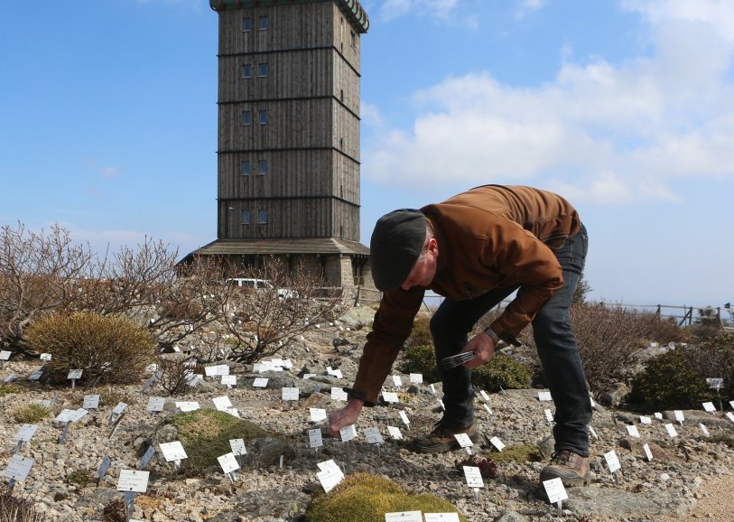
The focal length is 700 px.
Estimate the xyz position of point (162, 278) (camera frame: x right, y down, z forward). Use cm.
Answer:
(-316, 27, 1060)

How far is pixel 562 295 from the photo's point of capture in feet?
13.1

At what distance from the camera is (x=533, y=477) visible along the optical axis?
169 inches

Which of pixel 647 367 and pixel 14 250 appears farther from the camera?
pixel 14 250

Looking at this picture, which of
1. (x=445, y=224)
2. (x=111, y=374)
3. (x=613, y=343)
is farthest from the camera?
(x=613, y=343)

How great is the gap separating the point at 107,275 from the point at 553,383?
26.5 feet

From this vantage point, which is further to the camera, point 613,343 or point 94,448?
point 613,343

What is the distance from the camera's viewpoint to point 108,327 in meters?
7.45

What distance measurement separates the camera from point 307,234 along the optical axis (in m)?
31.3

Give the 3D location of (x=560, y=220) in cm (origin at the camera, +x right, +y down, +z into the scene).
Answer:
(113, -23, 412)

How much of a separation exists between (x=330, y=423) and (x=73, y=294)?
23.6 ft

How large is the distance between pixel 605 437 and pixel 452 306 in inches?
92.2

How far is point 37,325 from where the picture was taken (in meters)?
7.96

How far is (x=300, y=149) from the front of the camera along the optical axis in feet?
102

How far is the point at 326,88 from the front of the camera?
31.0m

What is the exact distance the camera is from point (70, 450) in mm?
4617

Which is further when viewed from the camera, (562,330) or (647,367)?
(647,367)

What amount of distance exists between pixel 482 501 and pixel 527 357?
6808mm

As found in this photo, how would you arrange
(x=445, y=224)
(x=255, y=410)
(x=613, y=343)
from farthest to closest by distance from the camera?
(x=613, y=343)
(x=255, y=410)
(x=445, y=224)

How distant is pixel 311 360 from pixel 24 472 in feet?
24.2

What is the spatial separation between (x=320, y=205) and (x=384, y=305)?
2742 centimetres

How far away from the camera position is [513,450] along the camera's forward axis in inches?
188

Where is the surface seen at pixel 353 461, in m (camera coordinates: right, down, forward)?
(-0.09, 1.27, 4.38)
